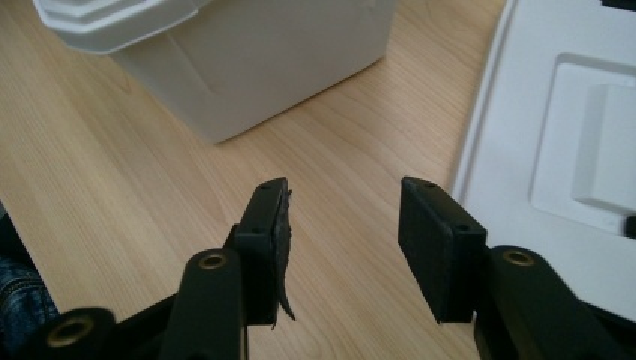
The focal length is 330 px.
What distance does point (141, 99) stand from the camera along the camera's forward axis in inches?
10.41

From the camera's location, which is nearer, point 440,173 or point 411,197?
point 411,197

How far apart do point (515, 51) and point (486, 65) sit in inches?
0.77

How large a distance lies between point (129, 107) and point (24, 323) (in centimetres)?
17.2

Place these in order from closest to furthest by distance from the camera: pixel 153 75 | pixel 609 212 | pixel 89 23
pixel 89 23, pixel 153 75, pixel 609 212

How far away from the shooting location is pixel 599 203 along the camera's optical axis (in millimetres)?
179

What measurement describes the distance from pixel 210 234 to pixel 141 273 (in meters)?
0.053

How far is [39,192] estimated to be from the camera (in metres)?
0.248

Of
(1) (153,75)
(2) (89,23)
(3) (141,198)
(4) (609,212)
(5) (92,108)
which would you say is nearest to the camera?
(2) (89,23)

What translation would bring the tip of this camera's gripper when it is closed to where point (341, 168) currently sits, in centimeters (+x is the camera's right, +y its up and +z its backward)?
(0.8, 1.4, -11.5)

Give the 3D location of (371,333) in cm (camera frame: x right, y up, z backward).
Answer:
(3.2, -9.2, -19.3)

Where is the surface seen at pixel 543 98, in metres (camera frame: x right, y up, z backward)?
(0.140, 0.051, -0.201)

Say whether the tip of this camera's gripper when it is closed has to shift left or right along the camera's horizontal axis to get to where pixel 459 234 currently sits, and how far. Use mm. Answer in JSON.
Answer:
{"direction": "right", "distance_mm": 22}

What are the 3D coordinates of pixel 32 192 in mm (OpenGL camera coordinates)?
(-219, -10, -248)

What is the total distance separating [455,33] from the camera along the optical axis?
25.2 cm

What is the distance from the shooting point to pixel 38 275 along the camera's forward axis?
0.829 ft

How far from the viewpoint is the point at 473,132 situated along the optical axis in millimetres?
212

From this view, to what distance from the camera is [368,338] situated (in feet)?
0.633

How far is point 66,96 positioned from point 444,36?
12.39 inches

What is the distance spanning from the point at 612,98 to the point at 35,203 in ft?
1.312

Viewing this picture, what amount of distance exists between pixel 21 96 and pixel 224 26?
0.817 ft

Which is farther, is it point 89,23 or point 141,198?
point 141,198

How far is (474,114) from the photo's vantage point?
217mm

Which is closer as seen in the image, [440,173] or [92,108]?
[440,173]

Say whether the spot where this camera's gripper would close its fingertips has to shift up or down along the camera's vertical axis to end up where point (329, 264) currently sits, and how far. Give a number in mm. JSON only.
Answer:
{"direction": "down", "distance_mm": 48}

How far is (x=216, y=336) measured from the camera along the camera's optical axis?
5.0cm

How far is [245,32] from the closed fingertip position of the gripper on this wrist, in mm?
101
